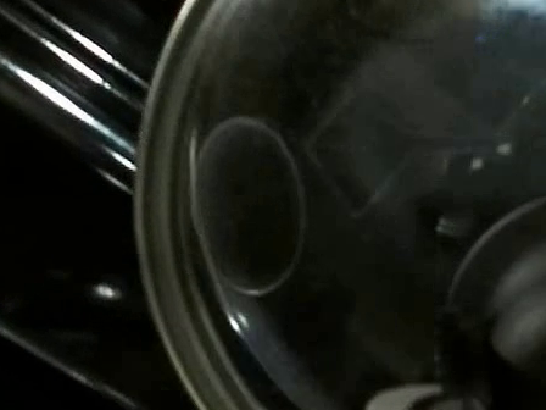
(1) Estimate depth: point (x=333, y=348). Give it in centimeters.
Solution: 21.3
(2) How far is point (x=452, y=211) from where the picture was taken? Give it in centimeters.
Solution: 19.9
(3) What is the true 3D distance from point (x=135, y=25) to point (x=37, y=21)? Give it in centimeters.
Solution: 3.3
